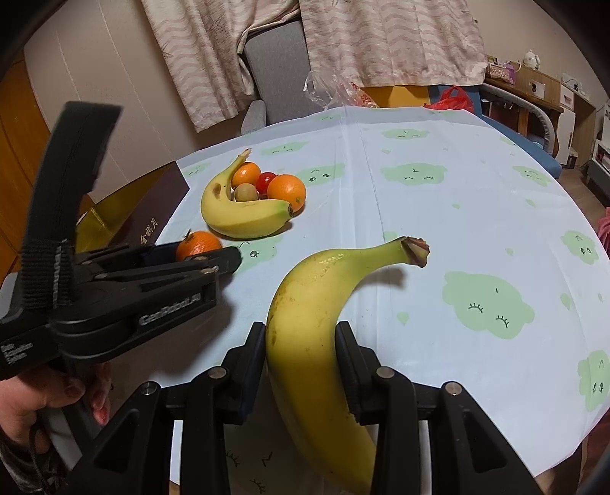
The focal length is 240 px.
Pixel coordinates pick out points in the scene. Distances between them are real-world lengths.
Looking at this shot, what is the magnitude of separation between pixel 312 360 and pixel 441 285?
0.094 meters

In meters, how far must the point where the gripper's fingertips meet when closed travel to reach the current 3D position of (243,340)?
0.038

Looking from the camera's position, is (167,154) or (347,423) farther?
(167,154)

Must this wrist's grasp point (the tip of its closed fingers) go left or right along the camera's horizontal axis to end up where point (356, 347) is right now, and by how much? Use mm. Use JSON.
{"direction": "right", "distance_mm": 23}

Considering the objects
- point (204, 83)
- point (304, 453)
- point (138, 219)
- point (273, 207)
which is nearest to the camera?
point (304, 453)

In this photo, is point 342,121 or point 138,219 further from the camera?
point 342,121

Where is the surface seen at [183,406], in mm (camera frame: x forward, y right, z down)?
(62, -40, 48)

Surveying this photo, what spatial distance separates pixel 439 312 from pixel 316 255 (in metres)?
0.080

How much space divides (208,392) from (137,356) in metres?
0.134

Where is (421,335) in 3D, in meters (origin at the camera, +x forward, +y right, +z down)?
(0.112, 0.067, 0.038)

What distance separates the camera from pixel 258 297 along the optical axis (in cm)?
15.7

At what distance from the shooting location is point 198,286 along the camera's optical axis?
9.7 cm

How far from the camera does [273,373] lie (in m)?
0.097

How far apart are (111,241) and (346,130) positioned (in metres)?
0.355

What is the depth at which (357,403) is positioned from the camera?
0.067 metres

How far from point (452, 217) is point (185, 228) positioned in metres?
0.273

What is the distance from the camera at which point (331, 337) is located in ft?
0.347

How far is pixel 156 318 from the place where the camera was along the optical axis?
7.8 centimetres

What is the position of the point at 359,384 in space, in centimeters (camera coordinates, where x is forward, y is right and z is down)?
(7.2, 2.1, 4.1)

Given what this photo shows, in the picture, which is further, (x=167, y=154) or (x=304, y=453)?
(x=167, y=154)

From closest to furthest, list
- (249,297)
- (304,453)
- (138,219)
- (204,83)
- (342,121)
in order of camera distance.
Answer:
(304,453) → (249,297) → (138,219) → (342,121) → (204,83)

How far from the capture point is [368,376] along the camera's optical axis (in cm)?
7.6

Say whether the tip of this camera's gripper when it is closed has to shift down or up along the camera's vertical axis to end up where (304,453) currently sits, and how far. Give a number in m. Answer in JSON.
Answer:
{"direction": "down", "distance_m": 0.048}

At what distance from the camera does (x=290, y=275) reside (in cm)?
12.1

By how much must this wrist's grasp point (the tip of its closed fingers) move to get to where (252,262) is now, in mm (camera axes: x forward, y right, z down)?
(52, -38, -39)

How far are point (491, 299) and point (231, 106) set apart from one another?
3.804ft

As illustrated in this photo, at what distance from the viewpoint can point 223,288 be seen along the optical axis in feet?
0.559
